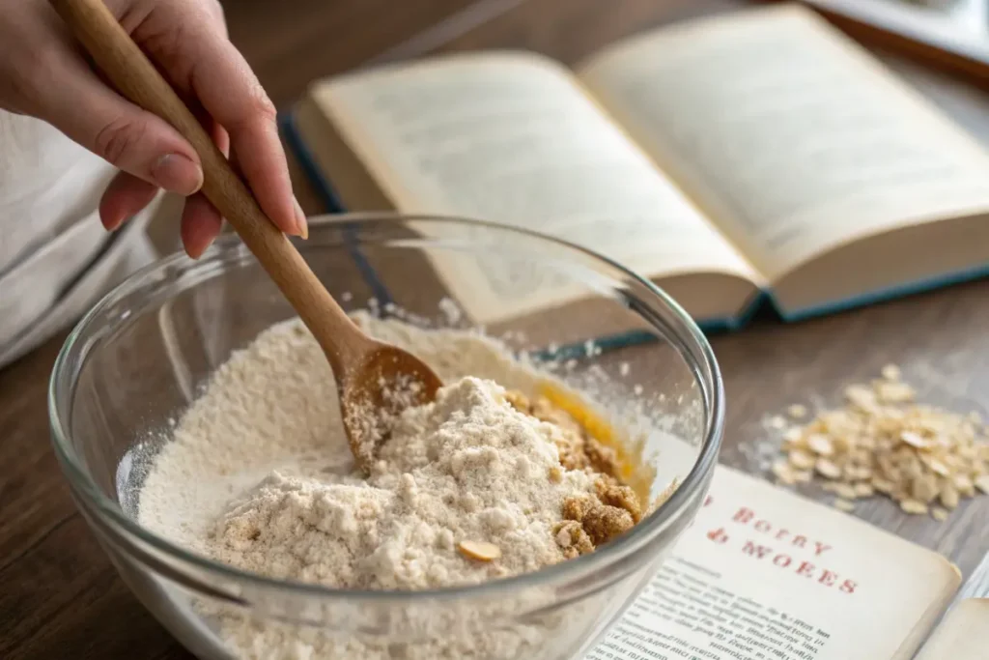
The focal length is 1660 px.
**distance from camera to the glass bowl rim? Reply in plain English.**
Measured from the camera, the glass bowl rim is 55.7 centimeters away.

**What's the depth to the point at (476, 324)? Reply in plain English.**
The depth of the point at (476, 324) is 81.9 centimeters.

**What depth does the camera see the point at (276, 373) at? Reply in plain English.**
The point at (276, 373) has a depth from the camera of 76.5 centimeters.

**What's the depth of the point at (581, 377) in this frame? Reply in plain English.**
The estimated depth of the point at (581, 377) from the camera is 79.6 centimeters.

